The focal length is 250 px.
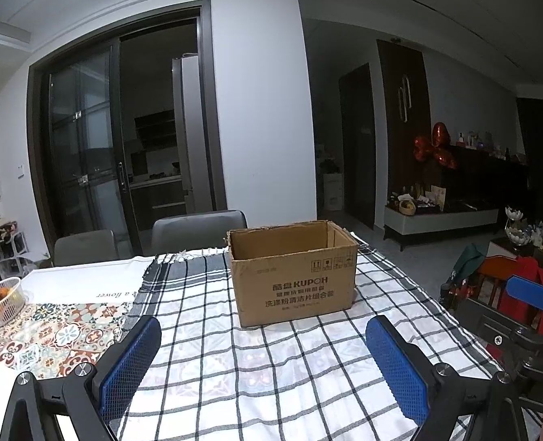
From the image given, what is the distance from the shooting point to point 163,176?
11.265 feet

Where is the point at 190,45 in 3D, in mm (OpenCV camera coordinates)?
(-1059, -2418, 2651)

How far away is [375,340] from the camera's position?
0.10m

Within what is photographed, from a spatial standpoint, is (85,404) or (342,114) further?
(342,114)

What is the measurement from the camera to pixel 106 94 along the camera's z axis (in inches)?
52.41

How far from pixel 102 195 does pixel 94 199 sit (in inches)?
3.22

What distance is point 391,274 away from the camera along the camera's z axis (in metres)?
0.60

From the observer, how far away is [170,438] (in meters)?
0.21

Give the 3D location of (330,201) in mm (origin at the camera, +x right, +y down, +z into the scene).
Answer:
(916, -300, 3781)

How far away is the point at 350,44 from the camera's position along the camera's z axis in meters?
2.52

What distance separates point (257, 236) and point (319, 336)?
0.825 feet

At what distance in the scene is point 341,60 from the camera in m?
2.94

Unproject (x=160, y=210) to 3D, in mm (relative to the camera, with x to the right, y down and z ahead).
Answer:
(-1645, -168, 3431)

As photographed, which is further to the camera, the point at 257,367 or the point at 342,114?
the point at 342,114

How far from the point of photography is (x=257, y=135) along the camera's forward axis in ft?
4.92

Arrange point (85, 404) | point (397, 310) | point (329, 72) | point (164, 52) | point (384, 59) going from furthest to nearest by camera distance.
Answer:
point (329, 72), point (164, 52), point (384, 59), point (397, 310), point (85, 404)

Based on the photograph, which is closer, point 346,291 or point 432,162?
point 346,291

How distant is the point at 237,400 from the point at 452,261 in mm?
2592

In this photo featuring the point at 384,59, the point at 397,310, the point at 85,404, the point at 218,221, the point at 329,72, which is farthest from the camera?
the point at 329,72

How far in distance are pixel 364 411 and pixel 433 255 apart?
2.50 m

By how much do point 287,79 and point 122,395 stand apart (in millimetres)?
1681

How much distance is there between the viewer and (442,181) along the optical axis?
2448 millimetres

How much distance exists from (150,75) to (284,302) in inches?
153.02
